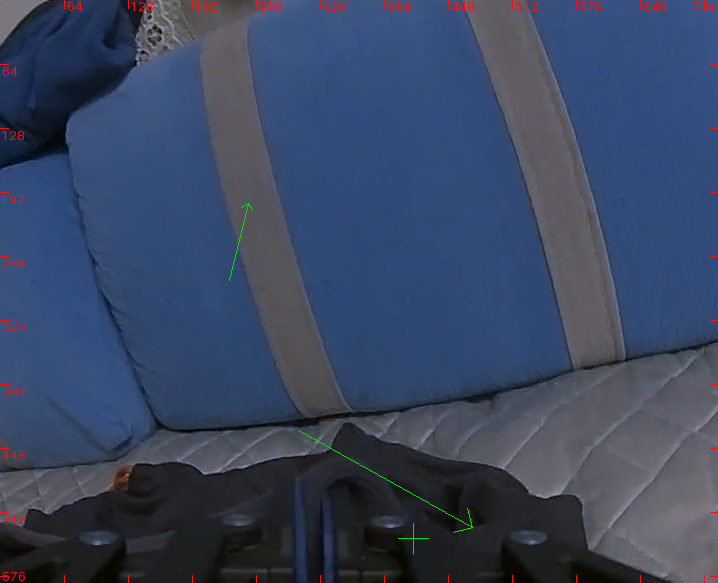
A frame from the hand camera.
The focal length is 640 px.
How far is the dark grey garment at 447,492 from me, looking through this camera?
Approx. 37.0 centimetres.

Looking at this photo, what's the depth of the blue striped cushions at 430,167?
Approx. 44.1 centimetres.

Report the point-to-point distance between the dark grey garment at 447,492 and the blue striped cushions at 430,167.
Approx. 21.6 centimetres.

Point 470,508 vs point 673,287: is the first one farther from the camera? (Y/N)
N.

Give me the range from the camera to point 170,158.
Approx. 50.1 centimetres.

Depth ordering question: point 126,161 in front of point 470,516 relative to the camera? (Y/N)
N.

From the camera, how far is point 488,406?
Approx. 47.0 centimetres.

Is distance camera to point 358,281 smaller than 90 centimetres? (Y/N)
Y.

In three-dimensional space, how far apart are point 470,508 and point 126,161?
Approx. 39.0 centimetres.

